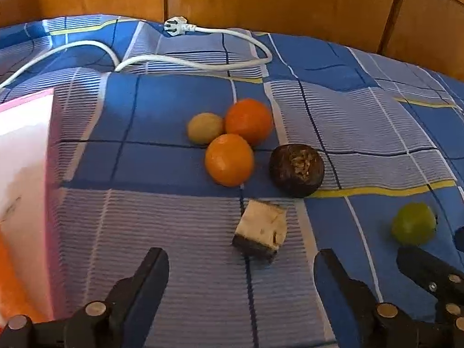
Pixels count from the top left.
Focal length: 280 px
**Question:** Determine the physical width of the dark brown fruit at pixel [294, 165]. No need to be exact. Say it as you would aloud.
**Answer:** Four centimetres

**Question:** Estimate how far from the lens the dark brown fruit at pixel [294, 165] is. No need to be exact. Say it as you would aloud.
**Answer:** Nineteen centimetres

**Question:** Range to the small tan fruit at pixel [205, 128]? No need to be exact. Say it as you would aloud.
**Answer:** Twenty-one centimetres

